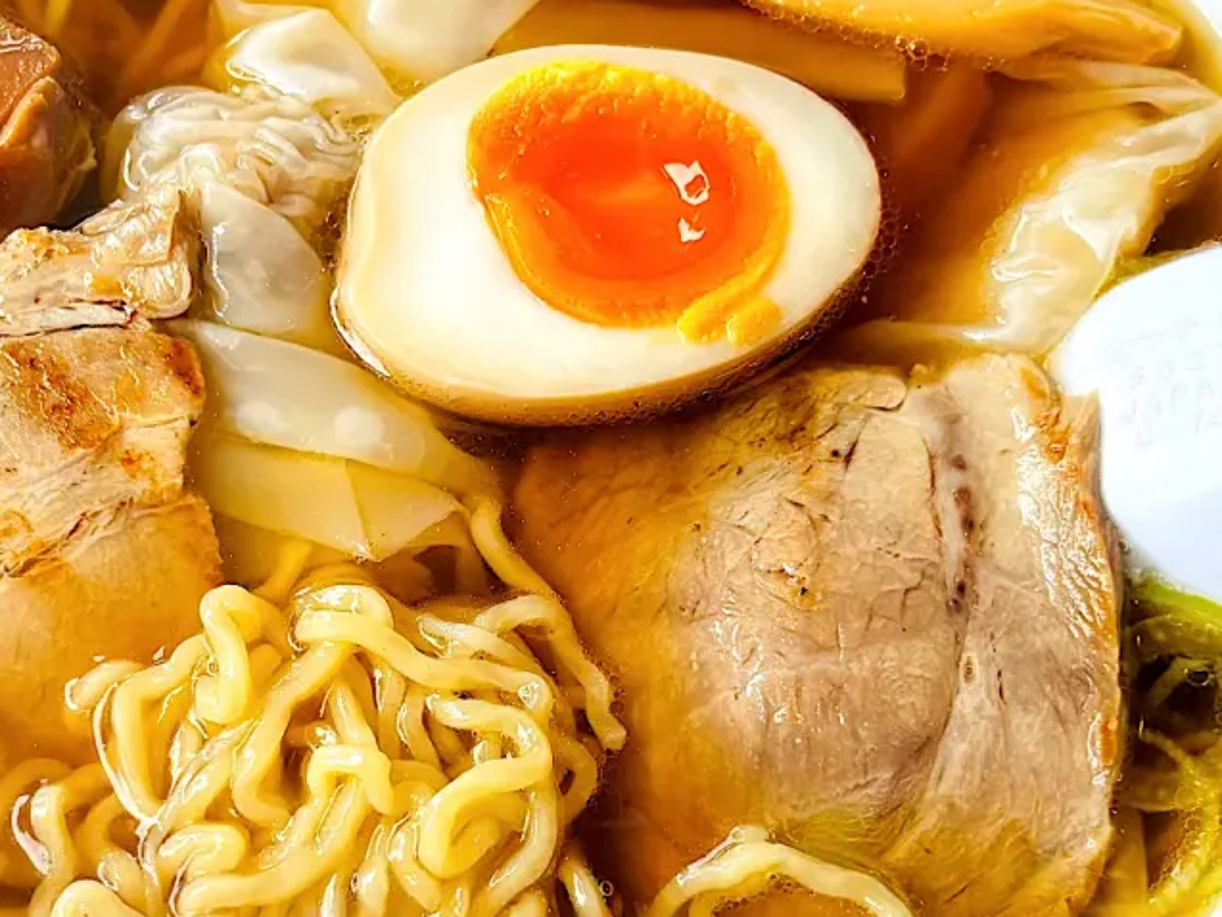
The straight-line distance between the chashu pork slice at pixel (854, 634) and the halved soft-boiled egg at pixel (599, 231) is 4.7 cm.
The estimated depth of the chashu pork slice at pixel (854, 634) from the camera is 22.4 cm.
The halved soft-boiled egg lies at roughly 24.0 cm from the camera.
